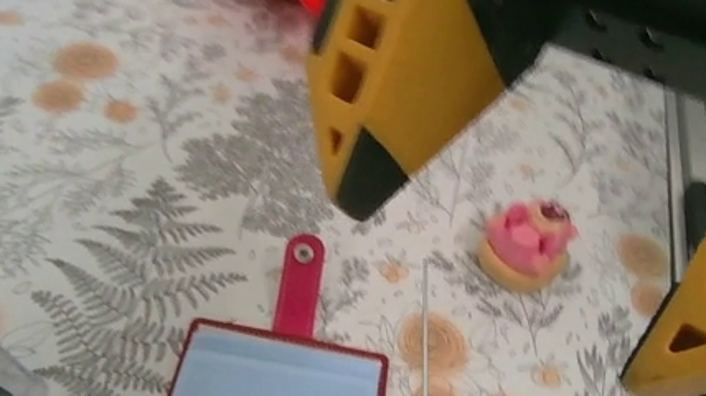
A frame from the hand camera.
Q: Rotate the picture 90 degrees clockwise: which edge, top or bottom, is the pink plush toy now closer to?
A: bottom
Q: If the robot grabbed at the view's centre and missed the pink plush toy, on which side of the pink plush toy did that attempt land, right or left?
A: left
